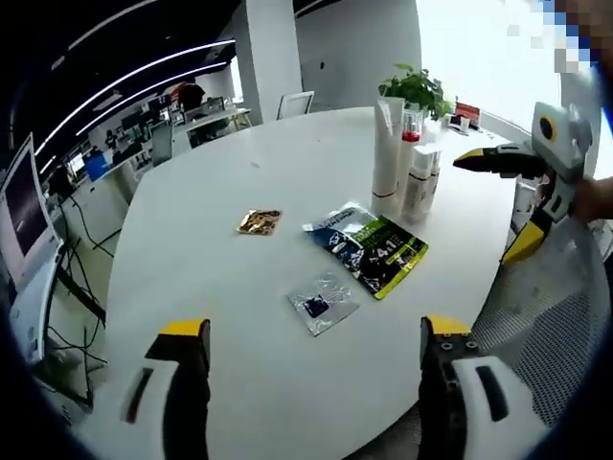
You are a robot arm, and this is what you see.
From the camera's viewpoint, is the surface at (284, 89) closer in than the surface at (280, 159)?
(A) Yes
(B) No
(B) No
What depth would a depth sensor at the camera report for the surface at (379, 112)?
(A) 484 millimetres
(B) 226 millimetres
(B) 226 millimetres
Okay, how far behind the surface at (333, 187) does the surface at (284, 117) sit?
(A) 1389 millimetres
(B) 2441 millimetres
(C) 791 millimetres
(C) 791 millimetres
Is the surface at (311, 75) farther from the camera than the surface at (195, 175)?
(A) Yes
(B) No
(A) Yes
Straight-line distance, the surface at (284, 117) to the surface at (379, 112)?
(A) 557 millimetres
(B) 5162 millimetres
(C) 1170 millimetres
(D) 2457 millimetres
(C) 1170 millimetres
